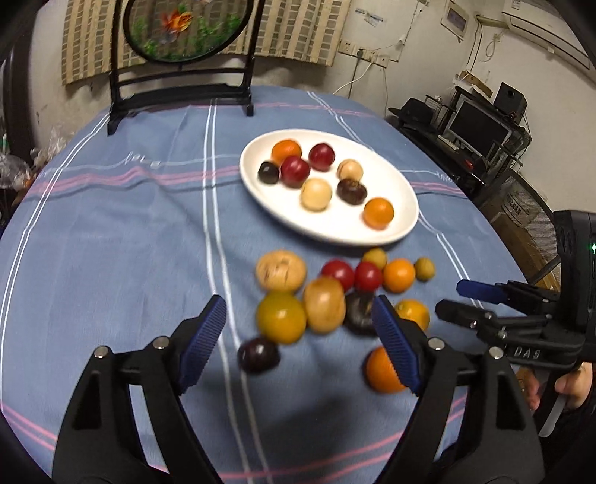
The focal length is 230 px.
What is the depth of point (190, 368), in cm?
6.7
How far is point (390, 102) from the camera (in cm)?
122.8
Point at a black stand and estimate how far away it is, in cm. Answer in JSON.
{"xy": [226, 95], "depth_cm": 46.9}
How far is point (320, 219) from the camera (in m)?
0.270
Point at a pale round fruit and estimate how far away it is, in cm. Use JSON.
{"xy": [315, 194], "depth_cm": 25.8}
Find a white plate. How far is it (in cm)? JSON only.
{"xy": [340, 224], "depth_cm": 27.2}
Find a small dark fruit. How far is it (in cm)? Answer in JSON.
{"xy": [259, 355], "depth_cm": 14.2}
